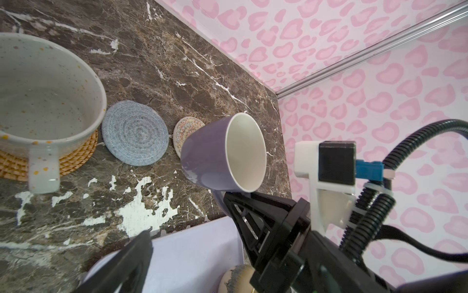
the white mug near 52,94 separation from fingertips	27cm
fingertip move to the lavender mug near 223,153	left by 0cm, up by 1cm, forward by 8cm
required lateral move for the orange woven coaster near 69,166	left
lateral correction for the grey-blue coaster near 135,134	left by 15cm
